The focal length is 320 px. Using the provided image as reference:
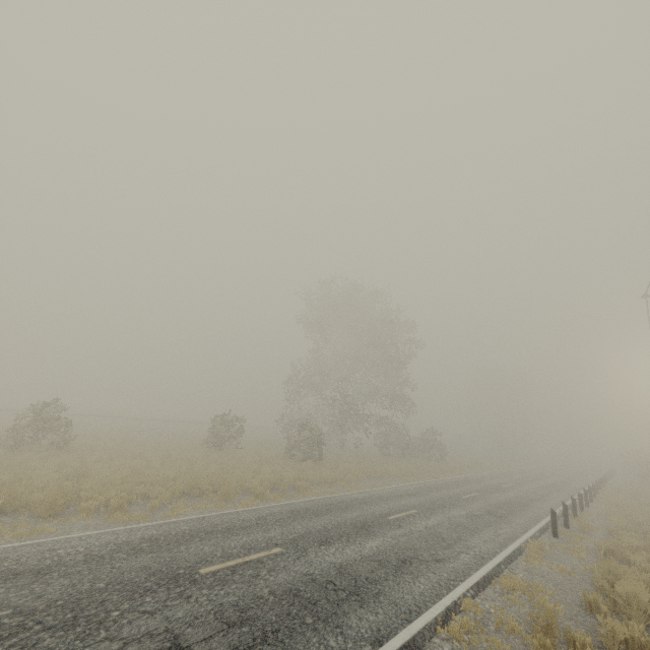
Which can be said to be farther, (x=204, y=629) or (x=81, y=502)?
(x=81, y=502)

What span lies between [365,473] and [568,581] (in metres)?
14.2

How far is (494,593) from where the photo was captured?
7730 millimetres

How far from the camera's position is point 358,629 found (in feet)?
18.3

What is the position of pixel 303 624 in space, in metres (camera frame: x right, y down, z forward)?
(-0.37, 5.07, 5.51)

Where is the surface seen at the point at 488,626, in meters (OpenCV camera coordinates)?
(3.23, 5.96, 6.44)

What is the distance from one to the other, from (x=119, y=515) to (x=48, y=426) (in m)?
12.3

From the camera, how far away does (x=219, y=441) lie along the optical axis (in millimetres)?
24828

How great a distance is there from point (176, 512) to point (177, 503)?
1.23m

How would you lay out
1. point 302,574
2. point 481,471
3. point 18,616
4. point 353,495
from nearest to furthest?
point 18,616
point 302,574
point 353,495
point 481,471

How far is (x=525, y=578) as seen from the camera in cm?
880

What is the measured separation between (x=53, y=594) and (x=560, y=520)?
19.3 meters

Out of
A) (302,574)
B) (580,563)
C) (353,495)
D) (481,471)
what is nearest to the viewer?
(302,574)

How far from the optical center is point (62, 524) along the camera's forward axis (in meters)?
9.03

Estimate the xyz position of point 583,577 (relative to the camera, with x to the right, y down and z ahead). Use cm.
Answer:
(739, 721, 929)

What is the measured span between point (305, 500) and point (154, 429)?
28.7m

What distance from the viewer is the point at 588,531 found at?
14.2m

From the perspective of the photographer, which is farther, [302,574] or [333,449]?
[333,449]

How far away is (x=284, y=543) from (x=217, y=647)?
13.2ft

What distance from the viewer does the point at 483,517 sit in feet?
44.9
